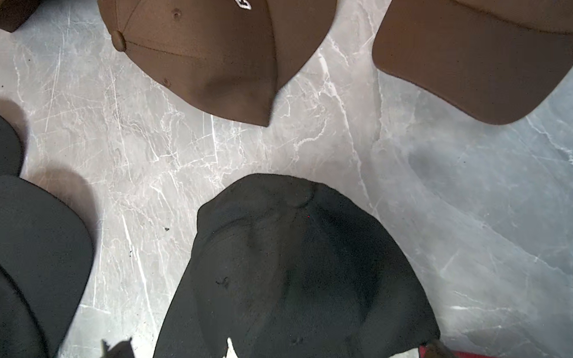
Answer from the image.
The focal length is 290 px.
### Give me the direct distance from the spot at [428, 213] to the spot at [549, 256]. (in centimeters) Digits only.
8.8

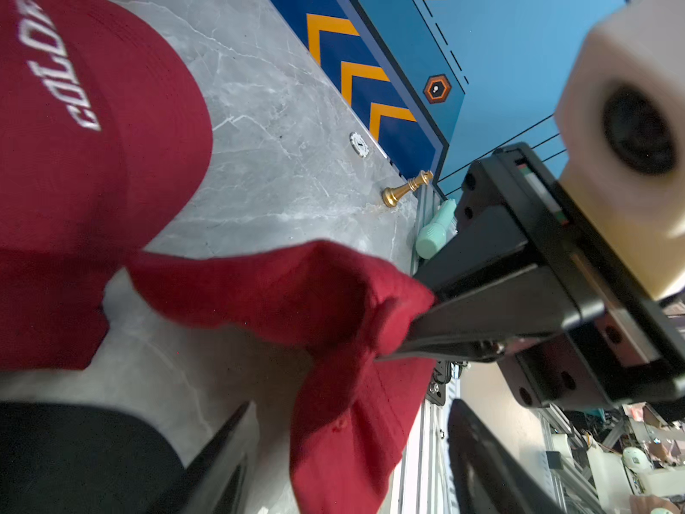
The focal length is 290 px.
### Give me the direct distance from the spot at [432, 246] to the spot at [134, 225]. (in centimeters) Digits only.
37.6

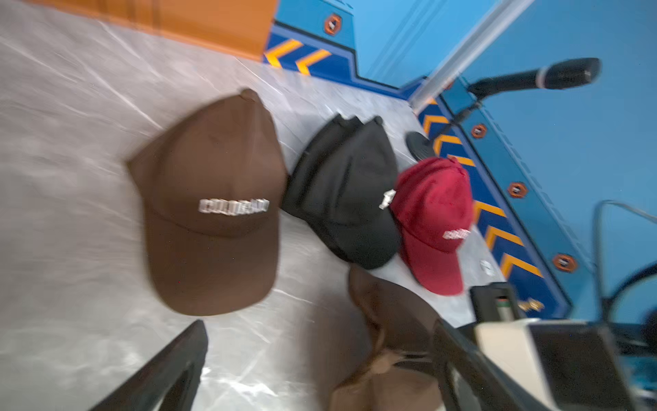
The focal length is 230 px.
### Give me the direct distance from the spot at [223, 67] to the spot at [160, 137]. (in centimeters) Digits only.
26.7

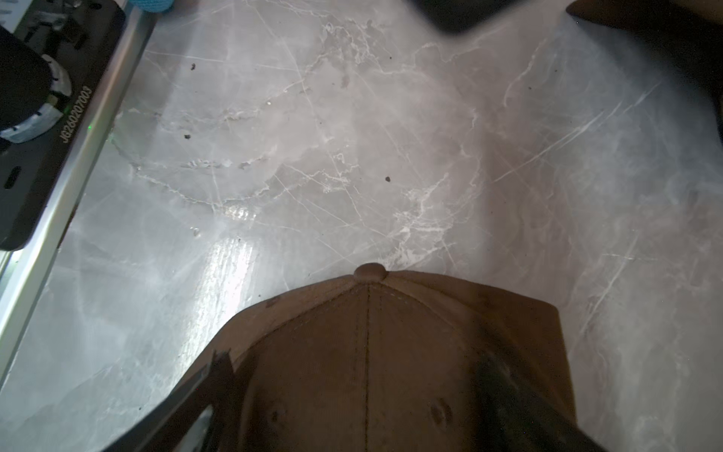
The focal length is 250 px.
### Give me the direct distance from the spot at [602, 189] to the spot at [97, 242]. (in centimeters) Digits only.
36.4

